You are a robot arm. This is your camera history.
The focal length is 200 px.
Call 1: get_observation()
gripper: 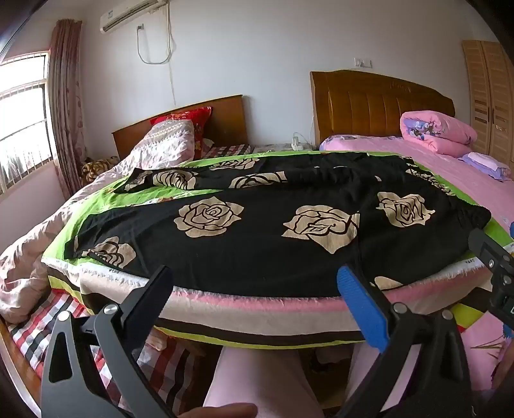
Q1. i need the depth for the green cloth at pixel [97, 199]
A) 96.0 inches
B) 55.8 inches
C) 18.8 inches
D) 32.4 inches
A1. C)

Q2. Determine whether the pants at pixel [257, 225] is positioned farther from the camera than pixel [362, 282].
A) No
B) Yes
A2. B)

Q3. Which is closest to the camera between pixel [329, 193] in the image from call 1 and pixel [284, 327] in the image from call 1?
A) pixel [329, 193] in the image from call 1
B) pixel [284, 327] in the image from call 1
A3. B)

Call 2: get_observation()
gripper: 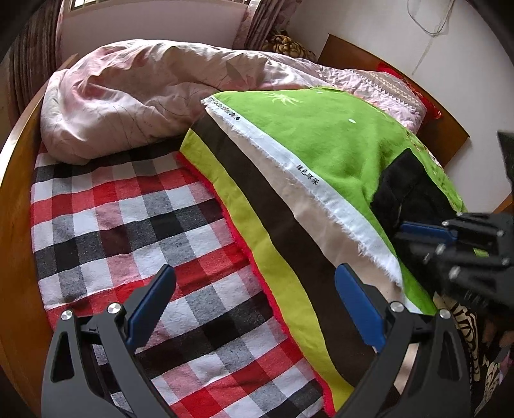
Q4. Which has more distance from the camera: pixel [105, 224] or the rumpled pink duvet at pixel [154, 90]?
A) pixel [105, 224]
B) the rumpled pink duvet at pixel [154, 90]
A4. B)

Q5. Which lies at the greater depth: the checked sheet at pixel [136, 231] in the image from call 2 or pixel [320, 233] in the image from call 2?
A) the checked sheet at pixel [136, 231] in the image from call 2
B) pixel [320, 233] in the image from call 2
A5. A)

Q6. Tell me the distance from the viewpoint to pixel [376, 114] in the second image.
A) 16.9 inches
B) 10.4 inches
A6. B)

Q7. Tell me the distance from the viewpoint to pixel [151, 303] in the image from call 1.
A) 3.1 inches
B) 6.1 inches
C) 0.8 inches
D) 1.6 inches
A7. A)

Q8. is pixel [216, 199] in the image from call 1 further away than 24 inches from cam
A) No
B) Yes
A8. A)

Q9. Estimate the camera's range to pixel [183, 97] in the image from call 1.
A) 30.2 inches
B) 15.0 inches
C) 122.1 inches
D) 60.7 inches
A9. D)

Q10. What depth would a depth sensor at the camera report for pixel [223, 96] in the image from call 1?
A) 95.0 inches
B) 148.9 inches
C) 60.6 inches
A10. C)

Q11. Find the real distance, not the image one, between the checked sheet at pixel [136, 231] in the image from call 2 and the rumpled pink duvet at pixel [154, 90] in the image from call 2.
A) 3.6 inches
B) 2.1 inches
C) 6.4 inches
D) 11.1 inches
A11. D)

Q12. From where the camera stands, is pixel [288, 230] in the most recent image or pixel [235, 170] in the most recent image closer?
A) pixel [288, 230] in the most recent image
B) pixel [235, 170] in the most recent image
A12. A)

